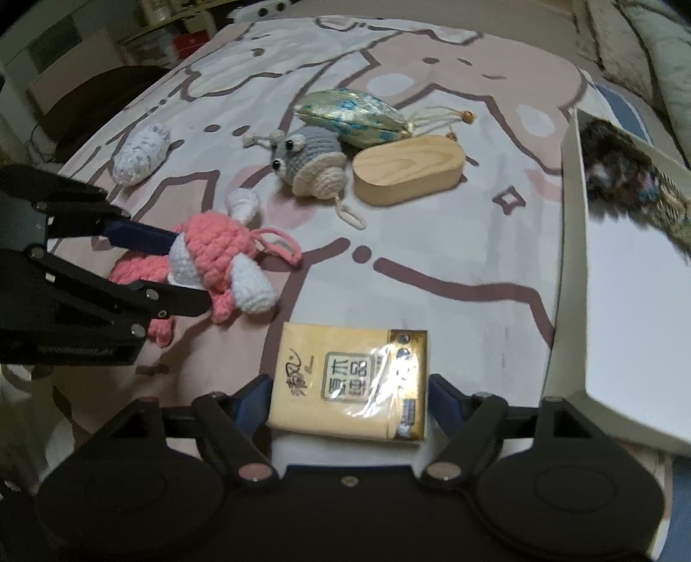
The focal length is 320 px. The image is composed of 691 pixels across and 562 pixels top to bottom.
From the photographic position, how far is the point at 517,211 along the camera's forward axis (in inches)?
8.38

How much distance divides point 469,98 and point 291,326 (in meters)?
0.32

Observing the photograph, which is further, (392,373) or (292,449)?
(292,449)

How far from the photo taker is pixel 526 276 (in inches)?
7.46

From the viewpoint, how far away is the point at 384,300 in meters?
0.19

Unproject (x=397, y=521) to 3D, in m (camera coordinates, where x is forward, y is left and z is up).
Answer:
(0.044, -0.007, -0.037)

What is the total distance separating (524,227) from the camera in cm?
20.6

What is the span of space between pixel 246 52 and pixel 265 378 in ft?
1.74

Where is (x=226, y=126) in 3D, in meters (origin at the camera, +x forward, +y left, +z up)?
(0.293, 0.137, 0.188)

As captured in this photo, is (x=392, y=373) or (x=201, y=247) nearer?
(x=392, y=373)

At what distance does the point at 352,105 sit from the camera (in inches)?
8.52

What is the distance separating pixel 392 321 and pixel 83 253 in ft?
0.94

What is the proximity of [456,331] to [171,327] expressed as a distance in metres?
0.18

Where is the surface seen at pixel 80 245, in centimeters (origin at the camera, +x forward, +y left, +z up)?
(22.8, 26.8, 5.4)

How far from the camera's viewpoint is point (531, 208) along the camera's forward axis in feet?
0.70

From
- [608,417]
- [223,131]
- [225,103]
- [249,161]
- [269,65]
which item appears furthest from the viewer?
[269,65]

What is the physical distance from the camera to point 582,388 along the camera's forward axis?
0.11 meters

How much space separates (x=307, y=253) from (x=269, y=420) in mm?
119

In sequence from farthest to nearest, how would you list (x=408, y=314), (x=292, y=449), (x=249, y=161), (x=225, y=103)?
(x=225, y=103) > (x=249, y=161) > (x=408, y=314) > (x=292, y=449)

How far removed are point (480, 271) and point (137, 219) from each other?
0.931ft

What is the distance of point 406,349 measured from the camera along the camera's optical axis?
133 mm

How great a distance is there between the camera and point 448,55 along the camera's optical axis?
34.2 cm

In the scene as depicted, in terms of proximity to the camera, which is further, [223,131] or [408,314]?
[223,131]
